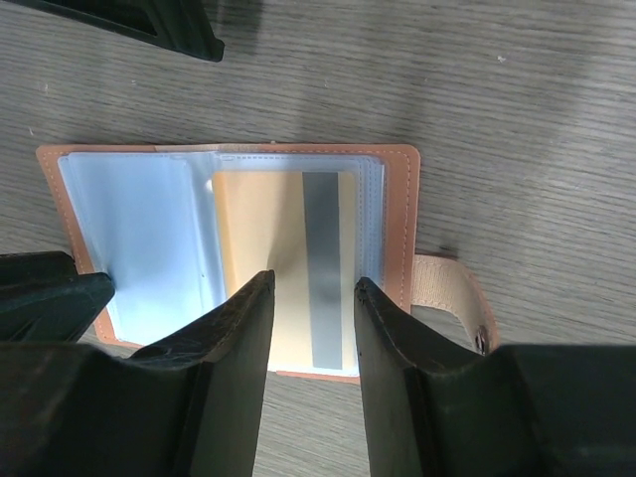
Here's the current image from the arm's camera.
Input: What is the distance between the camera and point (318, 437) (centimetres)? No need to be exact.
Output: 20
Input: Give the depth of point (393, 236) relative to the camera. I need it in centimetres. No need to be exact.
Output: 15
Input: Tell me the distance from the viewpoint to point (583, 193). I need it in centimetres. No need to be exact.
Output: 13
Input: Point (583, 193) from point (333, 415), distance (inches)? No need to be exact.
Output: 6
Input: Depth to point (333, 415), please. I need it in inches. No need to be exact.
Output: 7
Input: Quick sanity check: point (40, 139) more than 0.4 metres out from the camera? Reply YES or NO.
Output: NO
